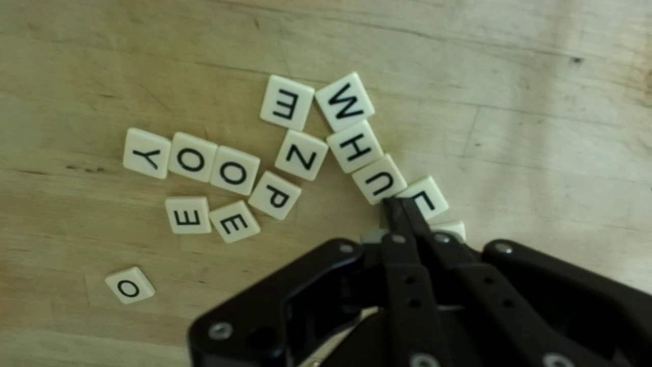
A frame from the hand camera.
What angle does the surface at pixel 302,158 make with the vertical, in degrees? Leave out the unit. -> 89
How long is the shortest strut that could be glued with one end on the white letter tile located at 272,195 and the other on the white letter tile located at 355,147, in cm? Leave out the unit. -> 2
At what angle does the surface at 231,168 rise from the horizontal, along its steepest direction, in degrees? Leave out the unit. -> 1
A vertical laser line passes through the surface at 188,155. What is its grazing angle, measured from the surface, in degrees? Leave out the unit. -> 89
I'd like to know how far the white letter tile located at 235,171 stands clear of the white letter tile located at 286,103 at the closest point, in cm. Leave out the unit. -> 2
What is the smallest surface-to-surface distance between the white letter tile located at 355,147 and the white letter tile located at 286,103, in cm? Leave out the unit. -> 1
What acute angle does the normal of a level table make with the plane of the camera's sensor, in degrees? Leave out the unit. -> 64
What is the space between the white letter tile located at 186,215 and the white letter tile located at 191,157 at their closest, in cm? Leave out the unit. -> 1
